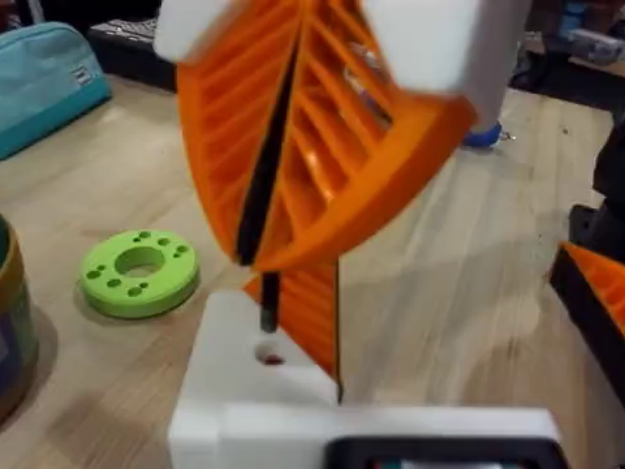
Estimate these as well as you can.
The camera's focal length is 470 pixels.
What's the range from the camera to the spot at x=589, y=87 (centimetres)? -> 149.7 cm.
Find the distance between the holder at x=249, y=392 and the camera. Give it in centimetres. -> 11.5 cm.
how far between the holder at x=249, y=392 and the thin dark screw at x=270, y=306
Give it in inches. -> 1.4 in.
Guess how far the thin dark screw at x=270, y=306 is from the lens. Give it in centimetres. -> 14.8 cm.
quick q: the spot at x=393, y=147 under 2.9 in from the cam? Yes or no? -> No.
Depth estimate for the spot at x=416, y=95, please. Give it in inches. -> 4.1 in.
